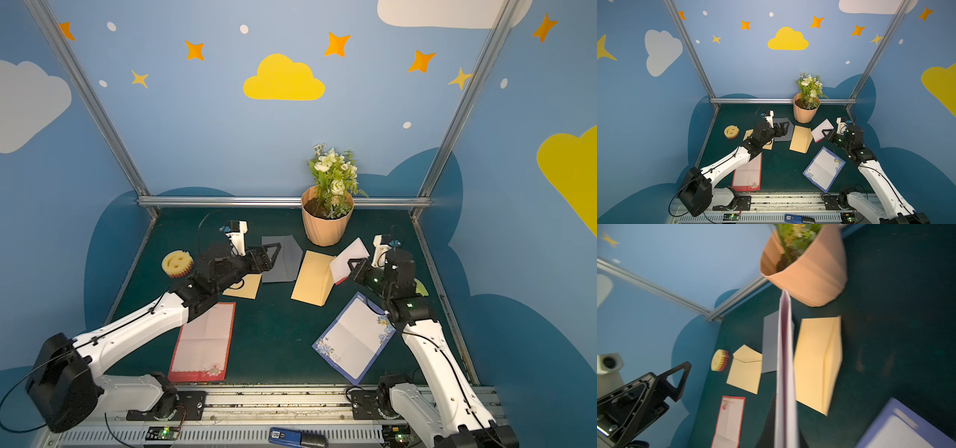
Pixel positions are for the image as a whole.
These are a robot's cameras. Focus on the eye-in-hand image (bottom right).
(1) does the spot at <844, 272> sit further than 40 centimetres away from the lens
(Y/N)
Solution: N.
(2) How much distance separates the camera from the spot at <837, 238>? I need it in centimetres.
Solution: Around 26.1 centimetres.
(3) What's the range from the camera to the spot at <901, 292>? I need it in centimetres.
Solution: Around 25.9 centimetres.
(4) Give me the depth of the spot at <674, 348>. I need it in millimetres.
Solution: Around 699 millimetres.
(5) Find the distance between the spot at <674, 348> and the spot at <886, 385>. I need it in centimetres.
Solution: Around 90.0 centimetres.
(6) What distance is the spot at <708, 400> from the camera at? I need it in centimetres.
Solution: Around 62.2 centimetres.
